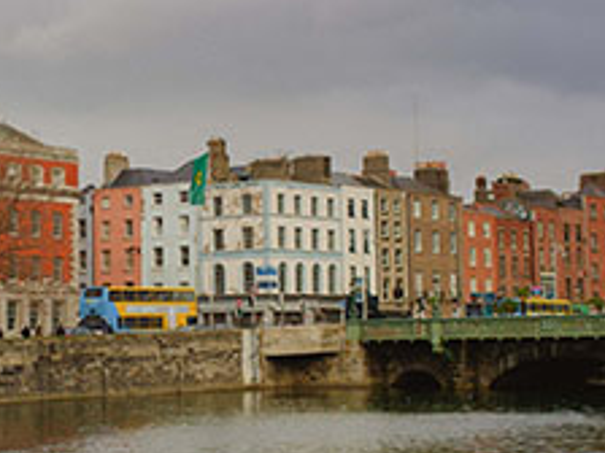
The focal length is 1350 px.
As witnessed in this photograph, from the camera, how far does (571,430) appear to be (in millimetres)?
56831

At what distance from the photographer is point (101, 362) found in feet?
255

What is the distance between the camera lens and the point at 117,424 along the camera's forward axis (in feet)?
193

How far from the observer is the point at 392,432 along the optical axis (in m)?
55.9

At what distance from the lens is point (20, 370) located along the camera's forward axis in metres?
72.4

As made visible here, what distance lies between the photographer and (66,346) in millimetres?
75588

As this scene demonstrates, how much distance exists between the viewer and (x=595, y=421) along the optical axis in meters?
61.2

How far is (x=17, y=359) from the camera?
237ft
